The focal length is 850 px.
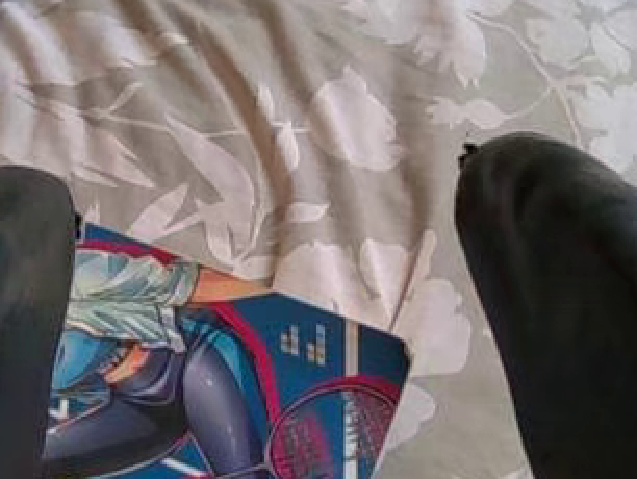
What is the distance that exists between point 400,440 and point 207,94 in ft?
0.592

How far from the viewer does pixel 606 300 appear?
7.0 cm

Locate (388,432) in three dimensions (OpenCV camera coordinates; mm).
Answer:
(25, 71, 309)

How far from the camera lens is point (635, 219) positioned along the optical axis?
7.2cm

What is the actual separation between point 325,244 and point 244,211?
38 mm

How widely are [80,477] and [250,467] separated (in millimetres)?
62

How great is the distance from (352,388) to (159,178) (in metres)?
0.130

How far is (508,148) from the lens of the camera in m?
0.096

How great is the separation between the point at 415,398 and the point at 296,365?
5.2 centimetres

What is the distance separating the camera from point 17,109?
0.380m

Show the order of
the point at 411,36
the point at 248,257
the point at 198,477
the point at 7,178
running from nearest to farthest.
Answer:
the point at 7,178, the point at 198,477, the point at 248,257, the point at 411,36

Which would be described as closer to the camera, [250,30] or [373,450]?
[373,450]

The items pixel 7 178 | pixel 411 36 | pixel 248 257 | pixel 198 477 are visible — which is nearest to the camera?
pixel 7 178

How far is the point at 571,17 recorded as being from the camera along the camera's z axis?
43.6cm

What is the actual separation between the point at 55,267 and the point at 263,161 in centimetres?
29.4

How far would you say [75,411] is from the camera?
30.7cm

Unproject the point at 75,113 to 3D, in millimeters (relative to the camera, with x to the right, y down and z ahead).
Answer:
(-112, -58, 383)

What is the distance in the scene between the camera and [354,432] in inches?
12.13

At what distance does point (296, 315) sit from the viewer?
1.067 feet

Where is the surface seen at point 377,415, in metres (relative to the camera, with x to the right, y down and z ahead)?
(0.021, 0.065, 0.310)

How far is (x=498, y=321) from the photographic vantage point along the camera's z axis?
0.094 meters

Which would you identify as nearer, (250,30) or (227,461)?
(227,461)
